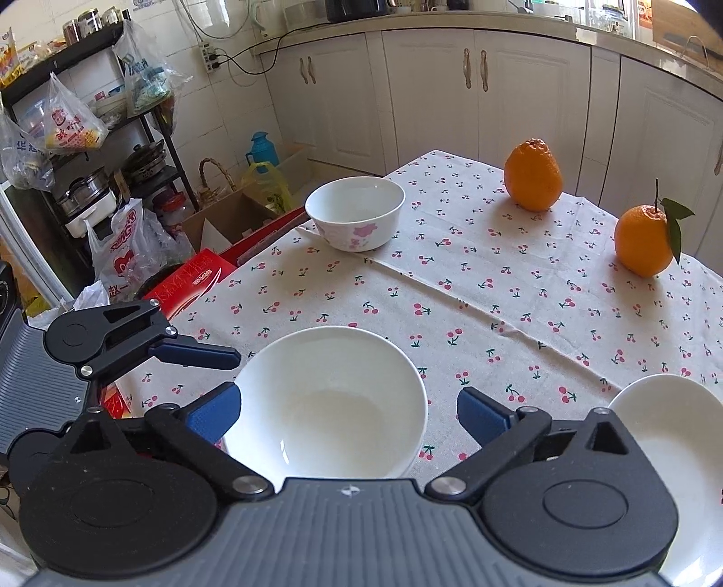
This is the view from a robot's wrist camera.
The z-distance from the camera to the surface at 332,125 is 1.45 metres.
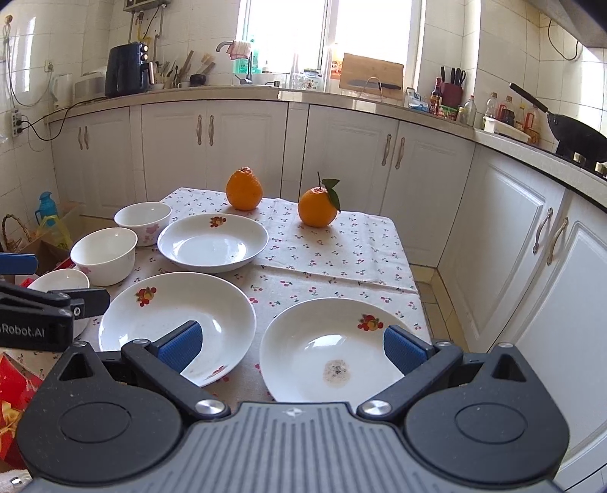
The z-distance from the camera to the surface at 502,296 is 0.74 metres.
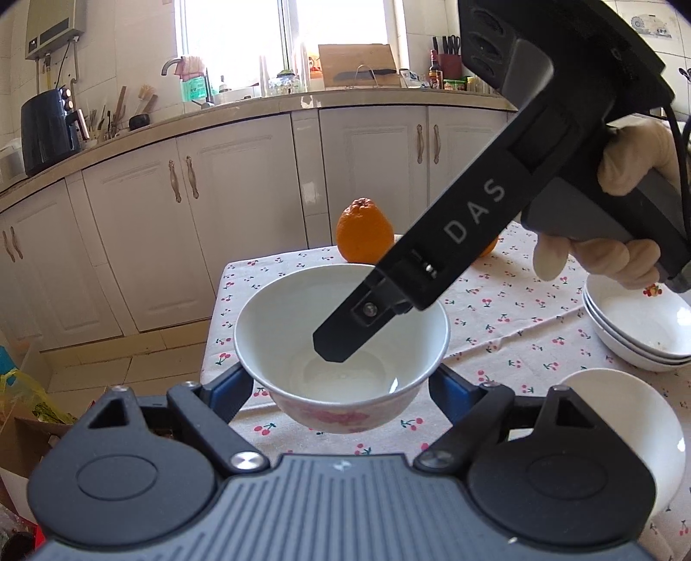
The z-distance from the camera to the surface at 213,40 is 1.10 metres.
